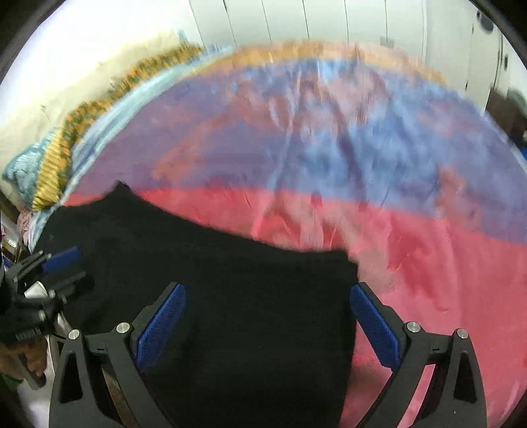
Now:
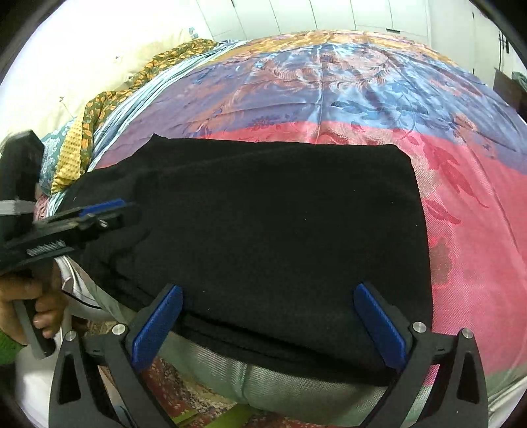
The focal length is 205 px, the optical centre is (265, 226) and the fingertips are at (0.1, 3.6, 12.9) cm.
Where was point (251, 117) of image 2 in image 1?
[209, 171]
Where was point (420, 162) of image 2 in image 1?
[379, 259]
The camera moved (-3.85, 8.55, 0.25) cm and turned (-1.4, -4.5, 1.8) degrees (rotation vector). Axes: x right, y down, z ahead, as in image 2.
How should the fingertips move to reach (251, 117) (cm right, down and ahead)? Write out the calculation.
Match in image 1: (209, 171)
Lens distortion: too large to triangulate
Estimated depth ≈ 28.2 cm
Right of the camera ≈ -2.3 cm
Down from the camera ≈ -16.7 cm
From the fingertips = (right, down, depth) - fingertips = (-2.3, -16.7, 28.2) - (0.1, 3.6, 12.9) = (-2.4, -20.3, 15.3) cm
Would closing now pinch that exact spot? no
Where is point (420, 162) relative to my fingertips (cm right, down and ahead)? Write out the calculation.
Match in image 1: (379, 259)
Lens distortion: too large to triangulate
Estimated depth ≈ 15.7 cm
Right of the camera ≈ 15.9 cm
Down from the camera ≈ -6.6 cm
From the fingertips = (right, down, depth) - fingertips = (15.9, -6.6, 15.7) - (0.1, 3.6, 12.9) = (15.8, -10.2, 2.8) cm
Would closing now pinch that exact spot? no
